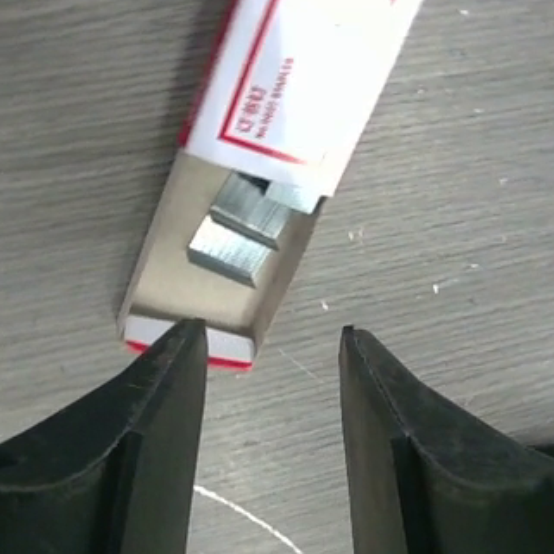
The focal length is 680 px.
Operator: How far would the fingers have to move in a straight line to touch the silver strip at (220, 249)? [centimetres] Tell me briefly.
Robot: The silver strip at (220, 249) sits 3.5 cm from the gripper's fingertips.
